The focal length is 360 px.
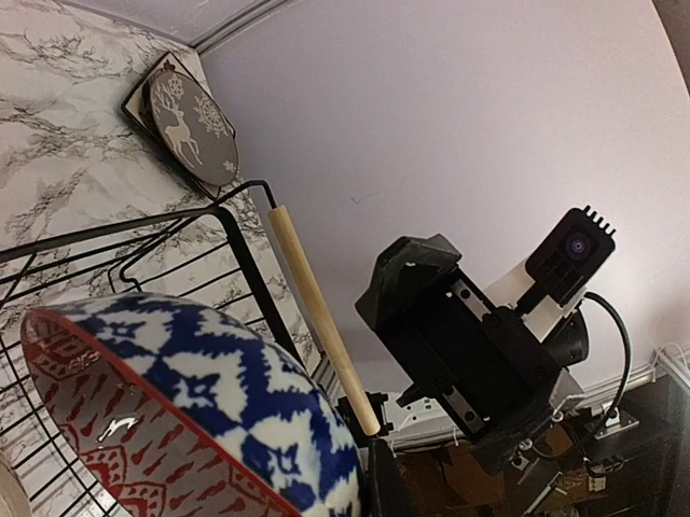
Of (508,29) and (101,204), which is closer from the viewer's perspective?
(101,204)

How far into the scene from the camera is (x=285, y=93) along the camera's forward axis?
652 millimetres

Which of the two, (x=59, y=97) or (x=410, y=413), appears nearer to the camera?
(x=59, y=97)

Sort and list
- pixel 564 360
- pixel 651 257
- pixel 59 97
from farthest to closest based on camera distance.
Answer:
pixel 651 257, pixel 59 97, pixel 564 360

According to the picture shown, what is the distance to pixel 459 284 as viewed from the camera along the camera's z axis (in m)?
0.213

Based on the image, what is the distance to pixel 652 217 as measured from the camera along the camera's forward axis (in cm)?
54.7

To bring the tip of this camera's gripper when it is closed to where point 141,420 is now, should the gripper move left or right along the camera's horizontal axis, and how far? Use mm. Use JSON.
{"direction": "left", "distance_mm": 76}

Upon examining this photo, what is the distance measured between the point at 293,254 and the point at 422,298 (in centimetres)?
14.2

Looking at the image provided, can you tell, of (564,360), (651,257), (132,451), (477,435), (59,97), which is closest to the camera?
(132,451)

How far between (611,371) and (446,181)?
56.5 cm

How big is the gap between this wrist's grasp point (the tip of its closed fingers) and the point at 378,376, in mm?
694

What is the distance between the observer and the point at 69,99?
312 mm

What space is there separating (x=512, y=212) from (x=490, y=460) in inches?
22.24

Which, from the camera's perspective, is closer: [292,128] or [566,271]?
[566,271]

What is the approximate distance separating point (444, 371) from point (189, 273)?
0.378 m

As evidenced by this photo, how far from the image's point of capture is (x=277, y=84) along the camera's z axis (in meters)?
0.650

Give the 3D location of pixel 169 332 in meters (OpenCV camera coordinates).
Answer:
(-0.034, 0.012, 0.061)

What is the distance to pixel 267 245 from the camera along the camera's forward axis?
0.684 meters

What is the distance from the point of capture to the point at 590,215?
0.176m

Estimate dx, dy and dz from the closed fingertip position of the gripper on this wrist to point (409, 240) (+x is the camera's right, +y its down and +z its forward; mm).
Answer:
(22, -63, 51)

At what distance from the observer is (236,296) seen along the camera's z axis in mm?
537

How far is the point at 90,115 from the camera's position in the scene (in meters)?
0.341

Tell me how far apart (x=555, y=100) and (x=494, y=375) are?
0.586 m

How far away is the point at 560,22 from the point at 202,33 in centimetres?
71.0

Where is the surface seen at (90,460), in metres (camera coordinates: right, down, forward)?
(-0.097, 0.072, 0.097)

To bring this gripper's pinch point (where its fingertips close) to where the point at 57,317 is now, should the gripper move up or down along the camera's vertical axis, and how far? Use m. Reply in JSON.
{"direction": "up", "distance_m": 0.043}

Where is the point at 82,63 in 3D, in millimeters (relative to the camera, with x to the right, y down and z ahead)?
(-353, -265, 335)
